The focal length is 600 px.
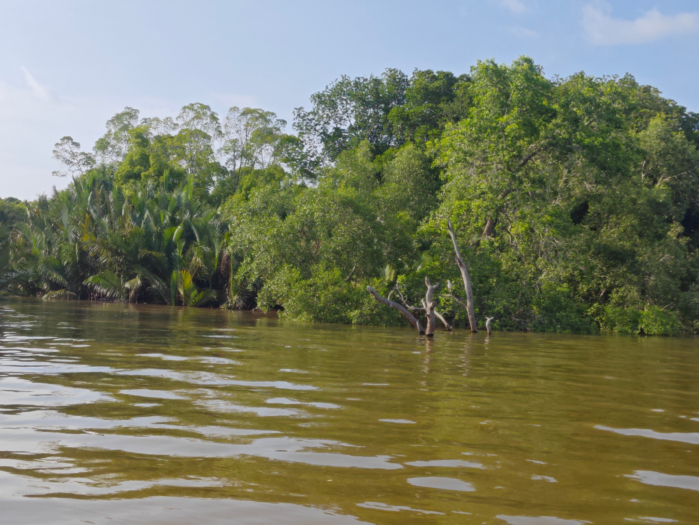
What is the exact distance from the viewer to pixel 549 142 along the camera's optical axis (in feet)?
72.3

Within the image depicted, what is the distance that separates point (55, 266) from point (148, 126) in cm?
2272

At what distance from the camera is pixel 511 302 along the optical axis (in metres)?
19.4

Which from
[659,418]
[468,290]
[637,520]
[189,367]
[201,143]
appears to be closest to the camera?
[637,520]

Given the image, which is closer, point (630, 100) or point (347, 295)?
point (347, 295)

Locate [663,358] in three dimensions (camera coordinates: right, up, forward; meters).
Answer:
(5.63, -1.72, 10.75)

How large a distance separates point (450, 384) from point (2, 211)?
51980 mm

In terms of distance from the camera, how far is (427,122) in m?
34.5

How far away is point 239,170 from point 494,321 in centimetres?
2860

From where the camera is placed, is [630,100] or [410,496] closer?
[410,496]

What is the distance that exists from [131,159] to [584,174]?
101ft

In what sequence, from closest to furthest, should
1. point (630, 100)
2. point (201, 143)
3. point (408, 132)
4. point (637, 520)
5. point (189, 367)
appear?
1. point (637, 520)
2. point (189, 367)
3. point (630, 100)
4. point (408, 132)
5. point (201, 143)

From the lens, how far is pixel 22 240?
31797mm

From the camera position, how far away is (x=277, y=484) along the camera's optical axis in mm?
2807

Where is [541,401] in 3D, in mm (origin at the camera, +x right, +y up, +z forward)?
(1721, -1249, 5383)

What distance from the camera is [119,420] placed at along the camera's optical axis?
4020 mm

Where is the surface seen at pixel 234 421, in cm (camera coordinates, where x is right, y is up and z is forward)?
(-78, -109, 410)

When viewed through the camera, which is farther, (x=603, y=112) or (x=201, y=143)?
(x=201, y=143)

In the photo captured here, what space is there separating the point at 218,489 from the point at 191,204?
28.3m

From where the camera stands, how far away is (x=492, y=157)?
21969mm

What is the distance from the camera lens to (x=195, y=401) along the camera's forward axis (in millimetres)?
4809

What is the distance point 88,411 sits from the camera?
169 inches

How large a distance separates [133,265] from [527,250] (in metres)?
17.4
